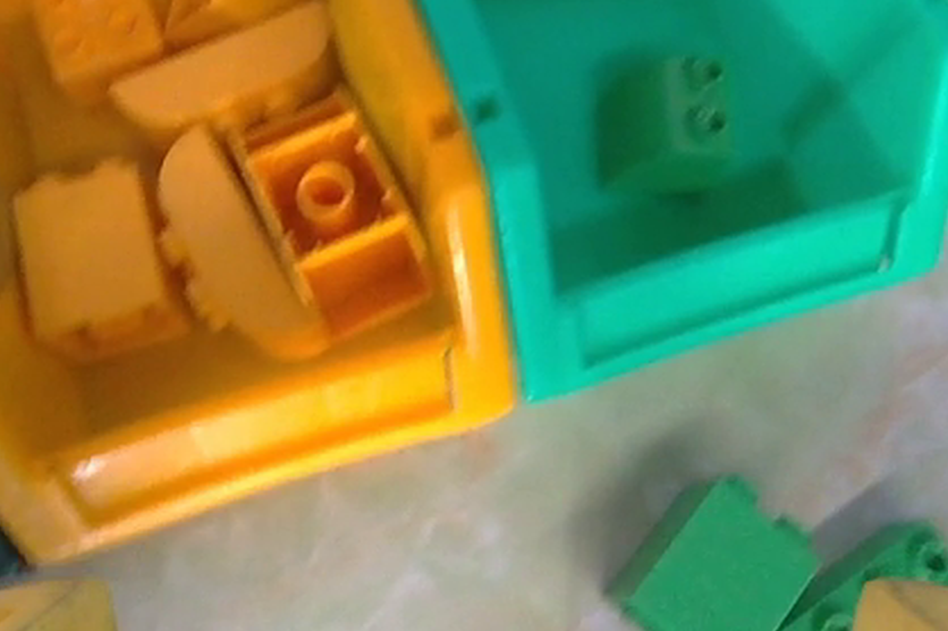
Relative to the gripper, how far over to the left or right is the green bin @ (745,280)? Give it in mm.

65 millimetres to the right, approximately.

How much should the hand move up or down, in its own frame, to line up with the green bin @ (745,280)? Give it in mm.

You'd move 35 millimetres down.

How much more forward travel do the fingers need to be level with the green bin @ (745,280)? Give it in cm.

Around 13.0 centimetres forward.

